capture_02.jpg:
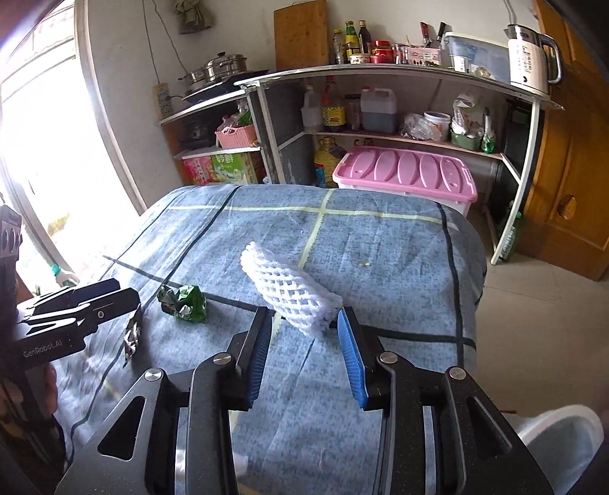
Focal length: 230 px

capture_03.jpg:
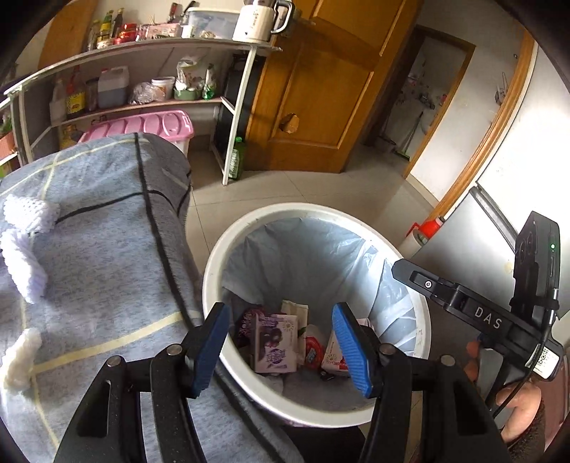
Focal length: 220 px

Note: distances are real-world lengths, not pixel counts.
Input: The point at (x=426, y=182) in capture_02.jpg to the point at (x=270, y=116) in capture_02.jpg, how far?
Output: 65.2 centimeters
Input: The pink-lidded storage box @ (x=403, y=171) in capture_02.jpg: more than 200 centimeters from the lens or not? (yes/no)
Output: No
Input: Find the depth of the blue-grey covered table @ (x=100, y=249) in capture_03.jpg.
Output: 14.4 centimeters
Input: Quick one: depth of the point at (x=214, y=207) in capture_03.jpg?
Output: 95.4 centimeters
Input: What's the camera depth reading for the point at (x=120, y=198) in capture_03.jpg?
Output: 18.7 centimeters
